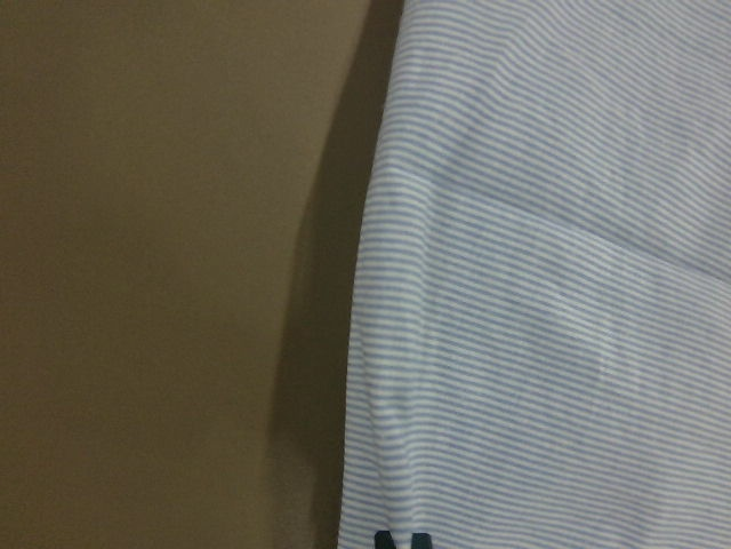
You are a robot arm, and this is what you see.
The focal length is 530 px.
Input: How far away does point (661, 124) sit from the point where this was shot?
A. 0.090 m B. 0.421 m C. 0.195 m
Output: C.
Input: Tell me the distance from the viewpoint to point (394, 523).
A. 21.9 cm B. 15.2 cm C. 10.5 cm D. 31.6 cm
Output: B.
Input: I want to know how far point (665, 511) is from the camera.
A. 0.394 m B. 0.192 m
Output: B.
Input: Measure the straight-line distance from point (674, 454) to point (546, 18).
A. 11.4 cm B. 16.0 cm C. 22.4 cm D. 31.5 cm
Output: B.
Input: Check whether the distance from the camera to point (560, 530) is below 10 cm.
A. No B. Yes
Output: A.
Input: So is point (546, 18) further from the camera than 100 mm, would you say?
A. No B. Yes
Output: B.
